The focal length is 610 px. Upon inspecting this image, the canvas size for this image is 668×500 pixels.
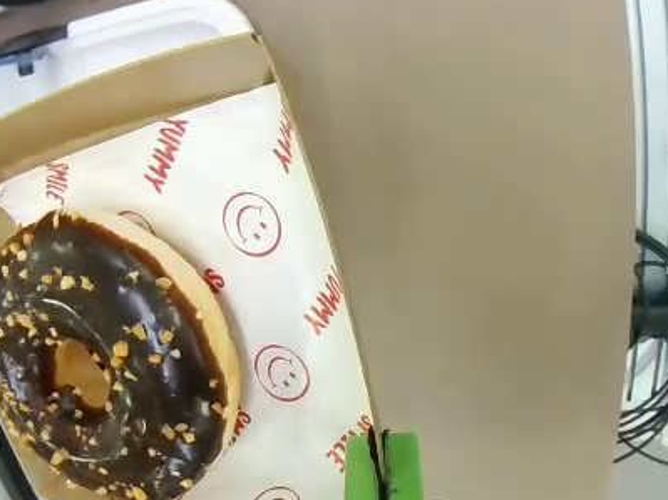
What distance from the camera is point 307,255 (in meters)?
0.158

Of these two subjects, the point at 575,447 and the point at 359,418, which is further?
the point at 575,447

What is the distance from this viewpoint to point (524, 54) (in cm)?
36.9

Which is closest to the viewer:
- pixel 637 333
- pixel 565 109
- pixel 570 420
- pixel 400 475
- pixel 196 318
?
pixel 400 475

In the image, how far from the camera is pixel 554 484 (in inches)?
18.94

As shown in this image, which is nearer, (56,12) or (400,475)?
(400,475)

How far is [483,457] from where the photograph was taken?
0.478 meters

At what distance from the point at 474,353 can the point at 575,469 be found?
153 millimetres

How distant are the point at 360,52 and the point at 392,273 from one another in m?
0.156

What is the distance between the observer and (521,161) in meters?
0.394

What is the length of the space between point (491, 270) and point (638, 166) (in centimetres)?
22.4

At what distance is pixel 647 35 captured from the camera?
481 mm

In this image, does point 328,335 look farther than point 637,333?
No

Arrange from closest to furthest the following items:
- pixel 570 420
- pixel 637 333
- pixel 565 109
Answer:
pixel 565 109, pixel 570 420, pixel 637 333

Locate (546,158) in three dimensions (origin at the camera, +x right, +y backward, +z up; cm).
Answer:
(14.3, -39.0, 6.4)

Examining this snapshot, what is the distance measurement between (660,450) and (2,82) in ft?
2.428

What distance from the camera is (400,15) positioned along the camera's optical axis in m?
0.370

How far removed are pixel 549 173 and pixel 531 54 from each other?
0.267ft

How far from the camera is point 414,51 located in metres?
0.377

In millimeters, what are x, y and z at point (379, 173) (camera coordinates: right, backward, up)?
(30, -408, 52)

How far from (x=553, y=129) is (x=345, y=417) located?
290 mm

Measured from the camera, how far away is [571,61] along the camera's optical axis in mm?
366

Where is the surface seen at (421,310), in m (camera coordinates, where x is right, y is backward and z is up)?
(0.064, -0.438, -0.044)
